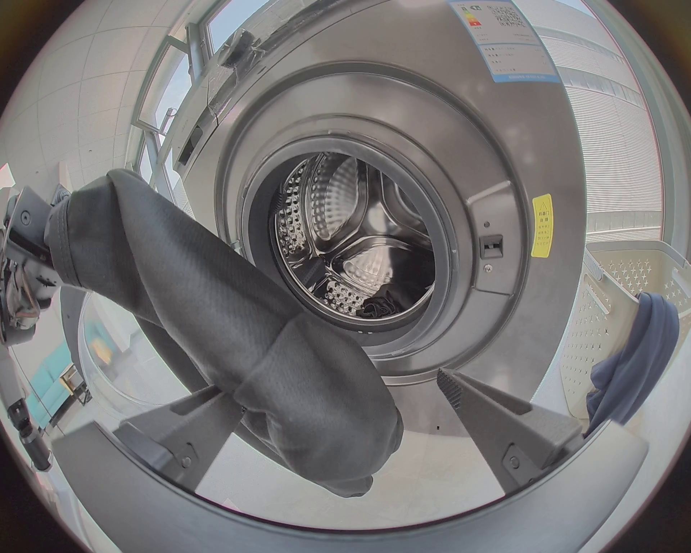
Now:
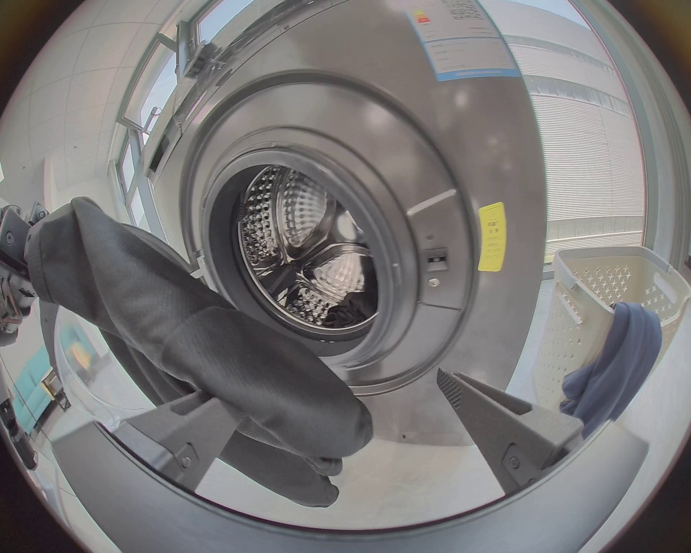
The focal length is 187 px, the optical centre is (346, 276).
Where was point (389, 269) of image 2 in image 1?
[447, 255]
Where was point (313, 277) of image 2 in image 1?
[342, 270]
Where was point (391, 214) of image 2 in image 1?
[451, 202]
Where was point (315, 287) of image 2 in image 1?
[344, 280]
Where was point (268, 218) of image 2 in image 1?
[297, 212]
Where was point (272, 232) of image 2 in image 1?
[301, 226]
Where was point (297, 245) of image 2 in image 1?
[327, 238]
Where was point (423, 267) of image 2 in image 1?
[479, 254]
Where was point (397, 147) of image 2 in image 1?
[457, 138]
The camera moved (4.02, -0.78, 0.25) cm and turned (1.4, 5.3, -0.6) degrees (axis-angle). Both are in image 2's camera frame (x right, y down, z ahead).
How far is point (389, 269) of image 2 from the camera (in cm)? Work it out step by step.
Same point in image 1: (447, 255)
Lens distortion: too large to triangulate
Depth ≈ 16.9 cm
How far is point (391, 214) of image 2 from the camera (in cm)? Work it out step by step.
Same point in image 1: (451, 202)
Lens distortion: too large to triangulate
Depth ≈ 15.0 cm
